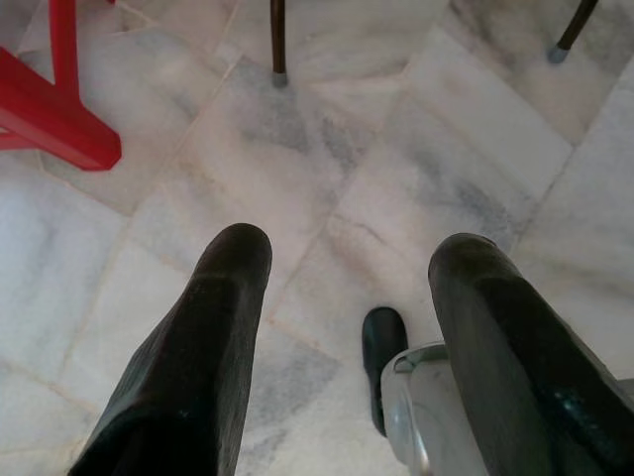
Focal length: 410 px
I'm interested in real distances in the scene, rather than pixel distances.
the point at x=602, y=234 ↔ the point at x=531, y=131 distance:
0.208 meters
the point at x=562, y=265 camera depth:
0.652 meters
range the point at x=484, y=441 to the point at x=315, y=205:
0.593 meters
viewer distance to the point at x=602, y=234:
0.657 meters
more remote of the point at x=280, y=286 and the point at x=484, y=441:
The point at x=280, y=286
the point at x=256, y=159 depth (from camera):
0.670 meters
